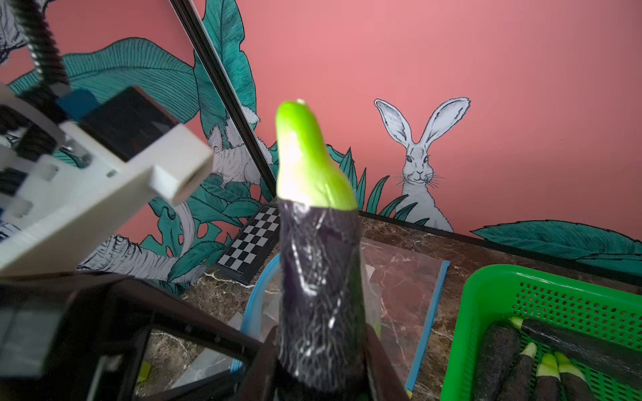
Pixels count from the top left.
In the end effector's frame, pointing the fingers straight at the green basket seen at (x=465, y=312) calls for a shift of 8.1 inches right and 7.0 inches down.
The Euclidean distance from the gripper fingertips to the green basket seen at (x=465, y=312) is 12.5 inches.
